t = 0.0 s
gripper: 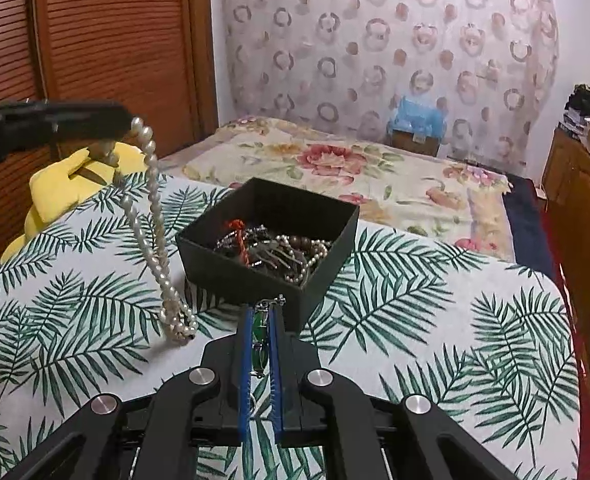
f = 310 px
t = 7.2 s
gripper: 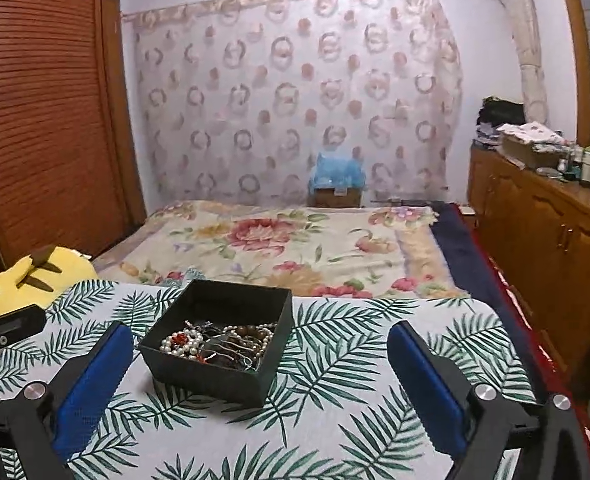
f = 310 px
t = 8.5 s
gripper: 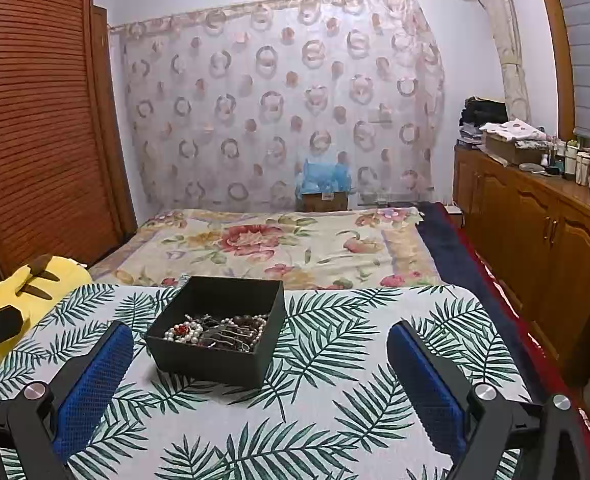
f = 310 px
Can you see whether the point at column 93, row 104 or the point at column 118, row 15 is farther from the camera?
Checking the point at column 93, row 104 against the point at column 118, row 15, the farther from the camera turns out to be the point at column 118, row 15.

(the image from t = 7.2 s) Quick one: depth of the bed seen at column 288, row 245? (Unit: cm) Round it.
Seen from the camera, the bed seen at column 288, row 245 lies at a depth of 120 cm.

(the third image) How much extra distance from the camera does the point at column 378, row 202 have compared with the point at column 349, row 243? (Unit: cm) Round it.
Along the depth axis, the point at column 378, row 202 lies beyond the point at column 349, row 243 by 98 cm.

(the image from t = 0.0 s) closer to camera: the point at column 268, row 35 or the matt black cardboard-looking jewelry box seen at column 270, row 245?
Of the point at column 268, row 35 and the matt black cardboard-looking jewelry box seen at column 270, row 245, the shallower in depth is the matt black cardboard-looking jewelry box seen at column 270, row 245.

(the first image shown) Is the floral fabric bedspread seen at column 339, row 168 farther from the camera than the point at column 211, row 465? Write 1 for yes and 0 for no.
1

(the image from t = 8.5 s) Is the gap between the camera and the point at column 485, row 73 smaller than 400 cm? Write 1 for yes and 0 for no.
1

